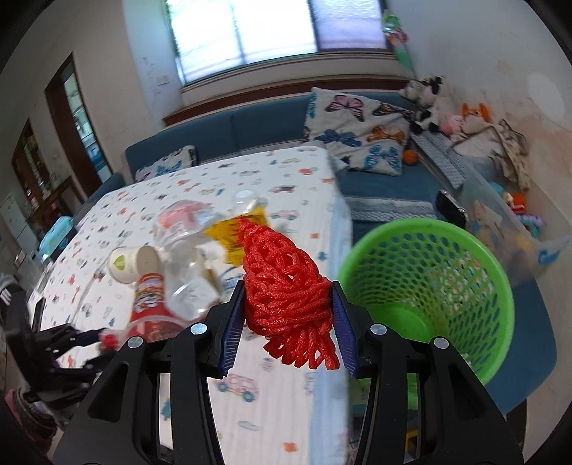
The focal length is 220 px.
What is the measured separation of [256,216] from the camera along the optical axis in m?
0.299

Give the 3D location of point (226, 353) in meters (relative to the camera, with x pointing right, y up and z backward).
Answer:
(-0.023, -0.045, -0.069)

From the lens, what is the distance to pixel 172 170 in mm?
1282

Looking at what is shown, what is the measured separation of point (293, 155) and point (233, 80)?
162.5 cm

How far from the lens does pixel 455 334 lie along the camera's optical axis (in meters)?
0.282

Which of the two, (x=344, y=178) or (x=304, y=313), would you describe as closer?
(x=304, y=313)

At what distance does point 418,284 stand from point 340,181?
70.6 cm

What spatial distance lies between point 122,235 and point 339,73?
1.918 meters

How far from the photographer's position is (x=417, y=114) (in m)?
0.986

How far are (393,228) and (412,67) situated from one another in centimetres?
149.0

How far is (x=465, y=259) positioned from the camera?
0.268 metres

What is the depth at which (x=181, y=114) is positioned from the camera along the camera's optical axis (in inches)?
57.96

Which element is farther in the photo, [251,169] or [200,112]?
[200,112]

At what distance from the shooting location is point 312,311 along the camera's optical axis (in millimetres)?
98

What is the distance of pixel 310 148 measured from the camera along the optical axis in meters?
0.588

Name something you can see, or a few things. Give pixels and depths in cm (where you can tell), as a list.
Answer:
- clear toy bin (511, 222)
- green mesh basket (425, 297)
- blue sofa (250, 129): 125.0 cm
- red foam net (286, 286)

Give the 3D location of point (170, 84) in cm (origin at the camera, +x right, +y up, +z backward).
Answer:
(-109.5, 135.8, -150.4)

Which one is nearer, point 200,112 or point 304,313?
point 304,313
